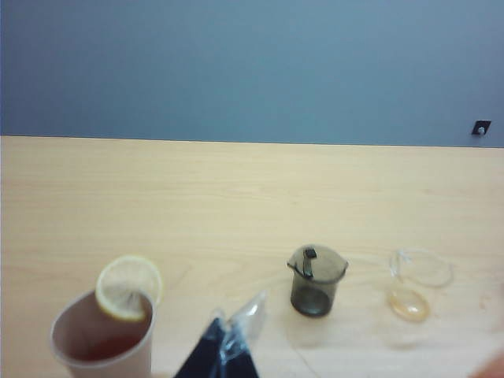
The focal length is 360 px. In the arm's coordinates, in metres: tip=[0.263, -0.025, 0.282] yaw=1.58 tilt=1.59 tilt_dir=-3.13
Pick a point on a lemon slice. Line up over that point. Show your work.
Lemon slice: at (128, 287)
Where the gripper would land: below the picture
Error right in the picture ≈ -0.101 m
Error up in the picture ≈ 0.164 m
Picture right, in the arm's axes = (cos(yaw), sin(yaw)) = (cos(1.58), sin(1.58)) = (-0.009, 1.000)
Picture up, in the arm's axes = (-sin(yaw), cos(yaw)) = (-1.000, -0.009)
Move = error right × picture right + error up × picture up = -0.101 × (-0.009, 1.000) + 0.164 × (-1.000, -0.009) = (-0.163, -0.102) m
Goal = tip + move = (0.263, -0.025) + (-0.163, -0.102) = (0.100, -0.127) m
Distance to move = √((-0.163)² + (-0.102)²) = 0.192 m
Already lined up (within 0.02 m)? 0.192 ≥ 0.02, so no
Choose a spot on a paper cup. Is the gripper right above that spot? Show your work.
Paper cup: at (102, 346)
Where the gripper would land: below the picture
Error right in the picture ≈ -0.127 m
Error up in the picture ≈ 0.147 m
Picture right, in the arm's axes = (cos(yaw), sin(yaw)) = (cos(1.58), sin(1.58)) = (-0.009, 1.000)
Picture up, in the arm's axes = (-sin(yaw), cos(yaw)) = (-1.000, -0.009)
Move = error right × picture right + error up × picture up = -0.127 × (-0.009, 1.000) + 0.147 × (-1.000, -0.009) = (-0.146, -0.128) m
Goal = tip + move = (0.263, -0.025) + (-0.146, -0.128) = (0.117, -0.153) m
Distance to move = √((-0.146)² + (-0.128)²) = 0.194 m
Lined up (within 0.02 m)? 0.194 ≥ 0.02, so no
